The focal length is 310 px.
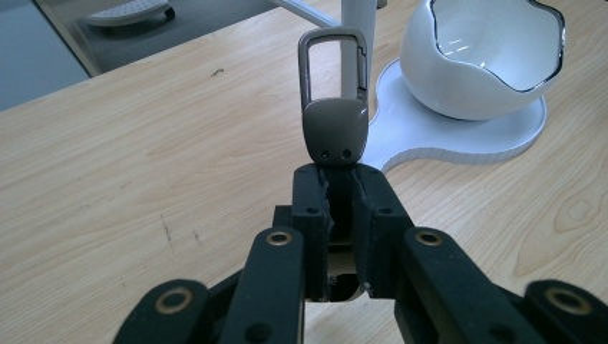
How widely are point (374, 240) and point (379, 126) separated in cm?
24.2

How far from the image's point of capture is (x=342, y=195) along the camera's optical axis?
11.1 centimetres

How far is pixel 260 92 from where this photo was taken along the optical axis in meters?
0.372

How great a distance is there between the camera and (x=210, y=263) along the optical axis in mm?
247

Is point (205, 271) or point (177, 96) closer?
point (205, 271)

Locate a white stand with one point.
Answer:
(353, 13)

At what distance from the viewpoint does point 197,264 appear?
0.247 metres

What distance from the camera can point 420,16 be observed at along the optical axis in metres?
0.263

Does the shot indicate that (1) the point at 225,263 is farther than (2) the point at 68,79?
No

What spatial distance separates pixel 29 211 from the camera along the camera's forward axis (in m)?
0.288

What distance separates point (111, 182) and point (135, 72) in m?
0.185

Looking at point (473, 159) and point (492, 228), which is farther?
point (473, 159)

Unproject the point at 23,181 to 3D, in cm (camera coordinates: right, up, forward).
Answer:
(-28.2, -0.9, 31.0)

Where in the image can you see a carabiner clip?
(333, 93)

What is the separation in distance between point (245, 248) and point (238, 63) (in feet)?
0.856

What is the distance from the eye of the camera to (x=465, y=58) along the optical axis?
0.326 metres

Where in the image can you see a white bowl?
[479, 59]

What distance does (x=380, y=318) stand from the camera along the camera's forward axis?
21.5 centimetres

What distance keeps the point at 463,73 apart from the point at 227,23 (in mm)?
1666

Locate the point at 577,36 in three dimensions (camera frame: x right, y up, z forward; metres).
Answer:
(0.352, 0.175, 0.399)
